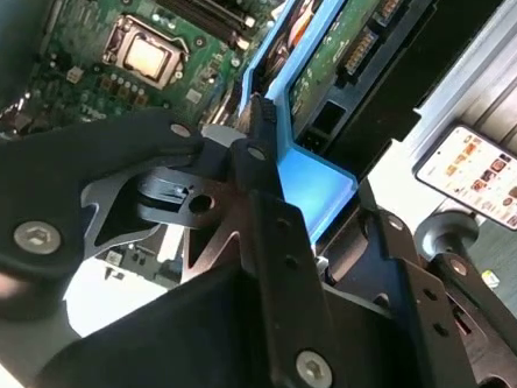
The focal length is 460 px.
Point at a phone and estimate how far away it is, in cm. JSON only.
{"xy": [468, 168], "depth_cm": 50.1}
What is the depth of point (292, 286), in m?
0.076
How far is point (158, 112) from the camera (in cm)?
11.2
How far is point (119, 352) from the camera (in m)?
0.060
